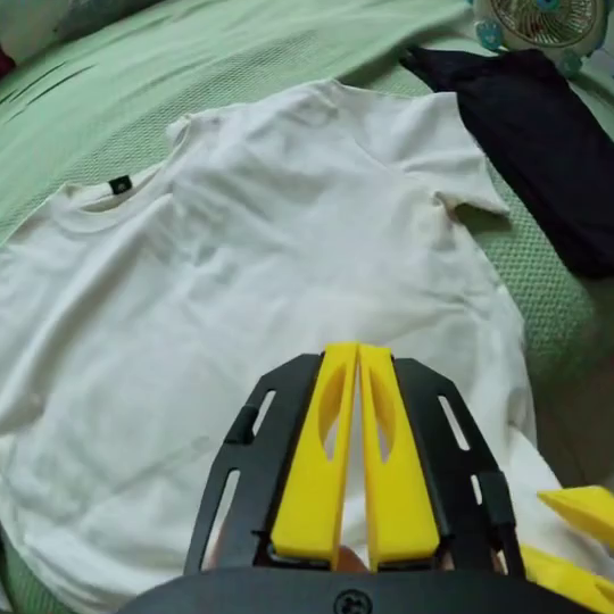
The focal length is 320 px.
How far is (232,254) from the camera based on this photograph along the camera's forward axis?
0.962 ft

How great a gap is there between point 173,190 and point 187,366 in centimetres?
18.5

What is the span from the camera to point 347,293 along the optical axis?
27.5 cm

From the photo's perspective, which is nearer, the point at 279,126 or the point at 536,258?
the point at 536,258

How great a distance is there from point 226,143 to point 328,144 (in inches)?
4.57

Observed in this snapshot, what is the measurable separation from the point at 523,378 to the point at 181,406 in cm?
30.5

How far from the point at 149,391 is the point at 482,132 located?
471mm

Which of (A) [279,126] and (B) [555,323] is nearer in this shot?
(B) [555,323]

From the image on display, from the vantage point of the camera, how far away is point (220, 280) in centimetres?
28.5

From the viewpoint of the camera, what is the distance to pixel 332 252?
0.293 metres

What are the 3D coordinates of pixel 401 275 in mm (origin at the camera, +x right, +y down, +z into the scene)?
(86, -30, 283)

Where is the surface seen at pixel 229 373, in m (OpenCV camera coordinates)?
(-0.063, 0.051, 0.247)

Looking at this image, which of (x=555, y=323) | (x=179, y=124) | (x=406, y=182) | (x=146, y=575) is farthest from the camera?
(x=179, y=124)

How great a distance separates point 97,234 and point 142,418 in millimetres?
215

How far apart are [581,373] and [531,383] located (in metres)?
0.092

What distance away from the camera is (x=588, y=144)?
0.341 metres

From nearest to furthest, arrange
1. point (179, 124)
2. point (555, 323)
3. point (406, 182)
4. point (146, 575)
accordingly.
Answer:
point (146, 575) < point (555, 323) < point (406, 182) < point (179, 124)

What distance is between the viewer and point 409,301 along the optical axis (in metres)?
0.272

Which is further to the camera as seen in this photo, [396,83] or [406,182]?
[396,83]

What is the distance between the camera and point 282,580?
1.72 inches

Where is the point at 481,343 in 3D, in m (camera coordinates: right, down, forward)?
(0.157, 0.029, 0.257)

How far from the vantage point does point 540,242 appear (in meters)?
0.289

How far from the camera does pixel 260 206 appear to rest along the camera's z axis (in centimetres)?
30.9
